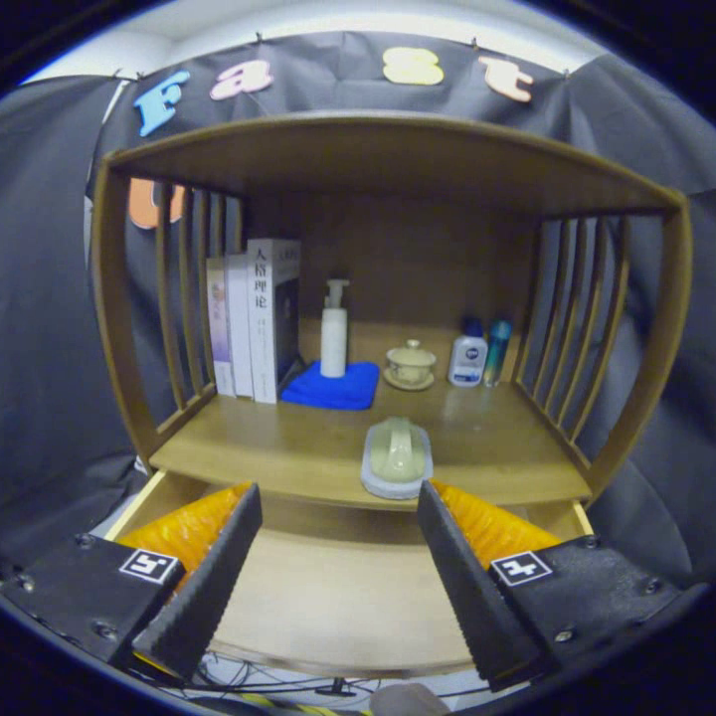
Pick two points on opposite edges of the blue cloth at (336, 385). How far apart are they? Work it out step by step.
Actual size ≈ 13.9 cm
Edges: (289, 385), (376, 386)
Size in the image = √((376 - 289)² + (386 - 385)²) = 87 px
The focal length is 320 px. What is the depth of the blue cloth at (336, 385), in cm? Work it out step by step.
Distance from the camera = focal length × actual size / size in the image = 320 × 13.9 / 87 = 51.1 cm
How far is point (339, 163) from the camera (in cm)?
29.2
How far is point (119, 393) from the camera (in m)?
0.268
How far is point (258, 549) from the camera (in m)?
0.299
